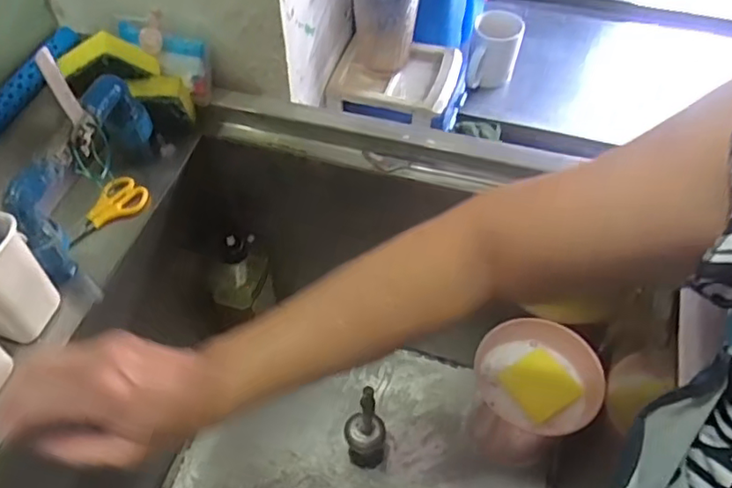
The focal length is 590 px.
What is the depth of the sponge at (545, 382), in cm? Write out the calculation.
Edge pixels: (519, 357), (564, 412)
Actual size across the line of sight: about 8.8 cm
Size in pixels = sqrt((564 - 519)^2 + (412 - 357)^2) = 71 px
Depth = focal length * actual size / size in pixels = 590 * 8.8 / 71 = 73.1 cm
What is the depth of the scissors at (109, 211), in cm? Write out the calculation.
Edge pixels: (70, 241), (149, 204)
Actual size across the line of sight: about 9.0 cm
Size in pixels = sqrt((149 - 70)^2 + (241 - 204)^2) = 87 px
Depth = focal length * actual size / size in pixels = 590 * 9.0 / 87 = 61.0 cm
